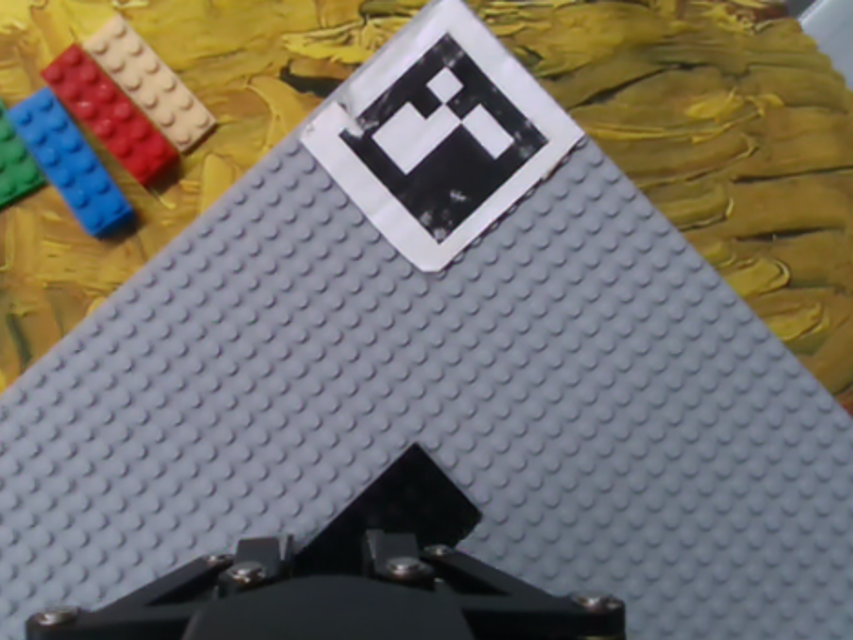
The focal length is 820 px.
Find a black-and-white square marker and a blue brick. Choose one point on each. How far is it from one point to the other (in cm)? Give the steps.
Black-and-white square marker: at (441, 134), depth ≈ 27.8 cm
Blue brick: at (57, 146), depth ≈ 26.8 cm
Gap across the image ≈ 12.6 cm
Depth gap = 27.8 - 26.8 = 1.0 cm
Straight-line distance = sqrt(gap across the image^2 + depth gap^2) = sqrt(12.6^2 + 1.0^2) = 12.6 cm
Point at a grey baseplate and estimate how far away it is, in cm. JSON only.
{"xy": [677, 482], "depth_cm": 27.5}
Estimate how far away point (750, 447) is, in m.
0.276
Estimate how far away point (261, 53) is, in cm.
27.9
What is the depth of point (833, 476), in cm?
27.6
